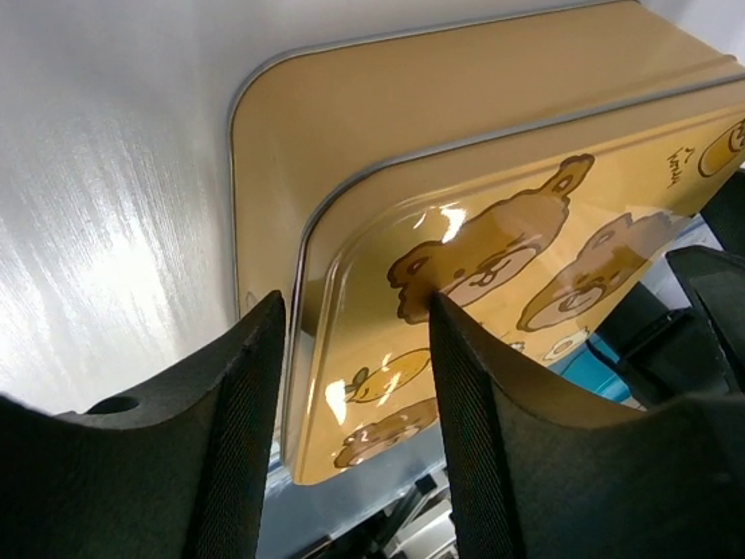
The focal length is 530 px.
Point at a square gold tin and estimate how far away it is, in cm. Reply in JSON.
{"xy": [508, 165], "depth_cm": 12.4}
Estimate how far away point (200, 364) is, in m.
0.09
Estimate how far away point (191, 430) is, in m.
0.07
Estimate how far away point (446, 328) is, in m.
0.12
